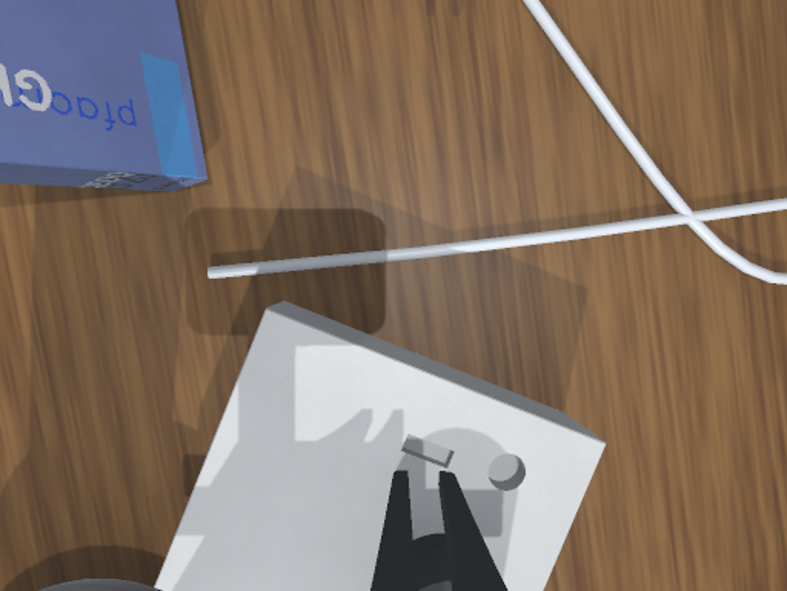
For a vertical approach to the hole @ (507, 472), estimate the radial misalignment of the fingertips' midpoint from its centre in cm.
4 cm.
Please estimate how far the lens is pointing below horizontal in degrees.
85°.
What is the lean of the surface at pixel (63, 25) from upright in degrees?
35°.
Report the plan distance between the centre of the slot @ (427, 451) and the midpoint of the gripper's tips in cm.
2 cm.
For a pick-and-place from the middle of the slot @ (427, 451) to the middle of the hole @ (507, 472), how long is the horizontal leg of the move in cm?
3 cm.
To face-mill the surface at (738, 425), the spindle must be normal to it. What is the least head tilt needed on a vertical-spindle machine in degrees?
0°.
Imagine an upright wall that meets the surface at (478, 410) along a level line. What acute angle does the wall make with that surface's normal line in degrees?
0°.
